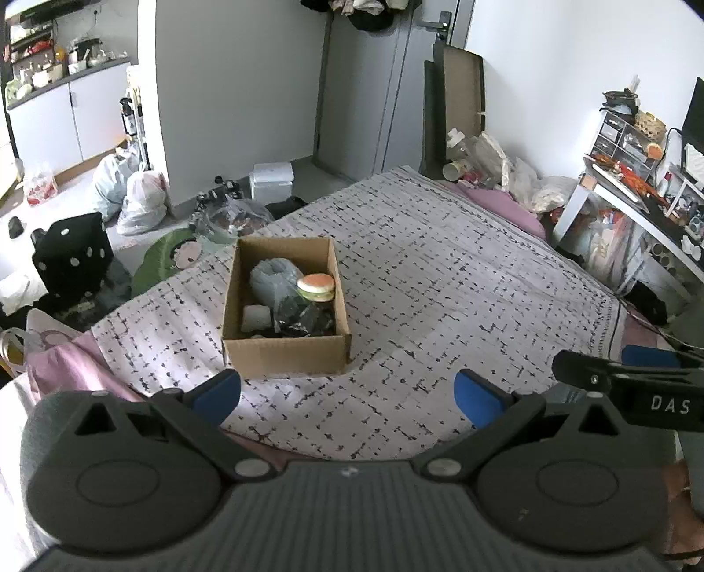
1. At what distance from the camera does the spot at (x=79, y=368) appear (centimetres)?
About 37.0cm from the camera.
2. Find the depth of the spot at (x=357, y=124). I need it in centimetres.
153.9cm, roughly.
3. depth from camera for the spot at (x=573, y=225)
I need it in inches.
The depth is 31.7in.
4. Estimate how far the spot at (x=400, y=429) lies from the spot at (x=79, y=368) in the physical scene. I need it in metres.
Straight line: 0.485m.
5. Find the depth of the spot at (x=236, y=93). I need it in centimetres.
About 122.4cm from the camera.
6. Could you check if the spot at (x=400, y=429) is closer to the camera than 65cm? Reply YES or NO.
YES.
